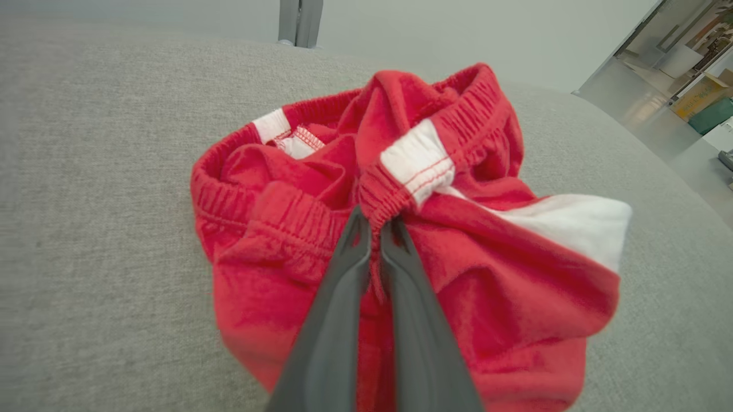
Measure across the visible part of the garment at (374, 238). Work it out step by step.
Real size ≈ 16.0 cm
Edges: (200, 240), (623, 236)
Size in the image = √((623 − 200)² + (240 − 236)²) = 423 px
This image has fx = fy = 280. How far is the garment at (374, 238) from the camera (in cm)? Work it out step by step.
Depth = focal length × real size ÷ size in the image = 280 × 16.0 ÷ 423 = 10.6 cm
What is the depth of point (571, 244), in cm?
9.2
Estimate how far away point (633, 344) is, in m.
0.167
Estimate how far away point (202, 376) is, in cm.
9.7
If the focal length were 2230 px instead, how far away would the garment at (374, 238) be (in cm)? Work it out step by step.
Depth = focal length × real size ÷ size in the image = 2230 × 16.0 ÷ 423 = 84.3 cm
